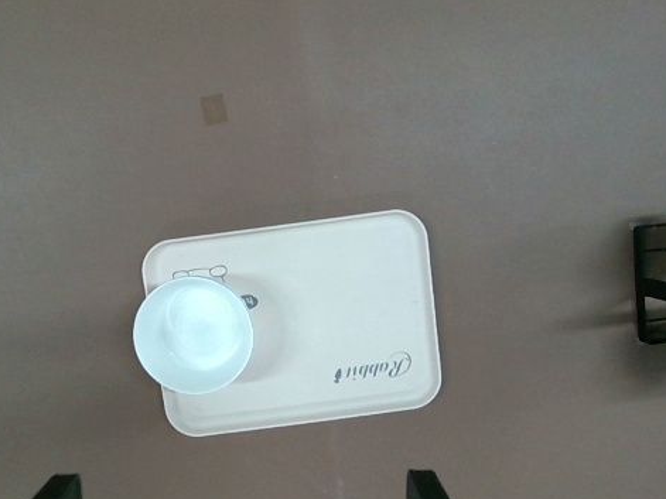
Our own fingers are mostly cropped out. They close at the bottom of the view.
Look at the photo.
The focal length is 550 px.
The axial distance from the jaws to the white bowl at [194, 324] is 16.4 inches.
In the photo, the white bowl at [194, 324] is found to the left of the gripper.
